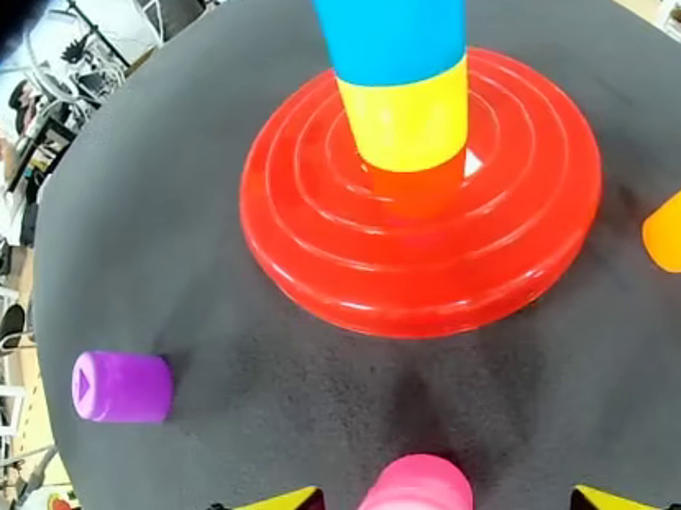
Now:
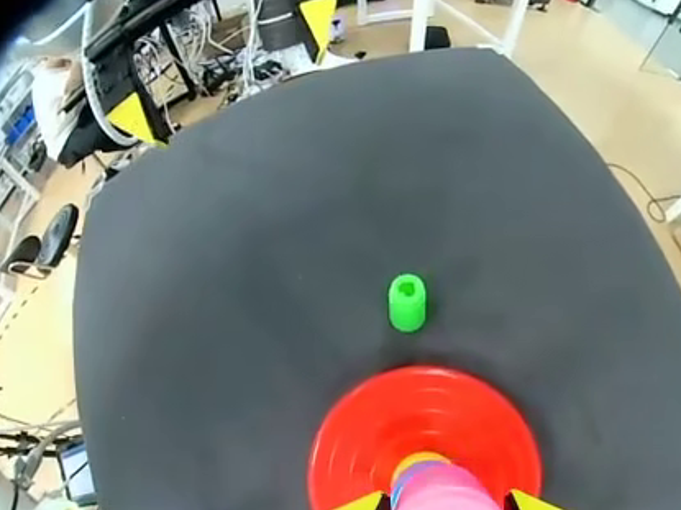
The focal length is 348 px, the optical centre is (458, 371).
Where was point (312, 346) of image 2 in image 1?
[249, 113]
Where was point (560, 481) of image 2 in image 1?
[606, 139]
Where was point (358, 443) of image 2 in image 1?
[300, 128]
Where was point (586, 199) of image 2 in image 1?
out of view
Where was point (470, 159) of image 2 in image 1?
out of view
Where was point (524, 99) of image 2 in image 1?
out of view
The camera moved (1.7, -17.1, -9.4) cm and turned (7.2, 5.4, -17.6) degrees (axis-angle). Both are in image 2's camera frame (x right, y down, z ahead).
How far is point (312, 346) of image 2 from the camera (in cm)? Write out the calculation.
Same point in image 1: (249, 113)
Lens distortion: too large to triangulate
Depth ~ 25.7 cm
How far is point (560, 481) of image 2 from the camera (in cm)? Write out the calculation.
Same point in image 1: (606, 139)
Lens distortion: too large to triangulate
Depth ~ 26.6 cm
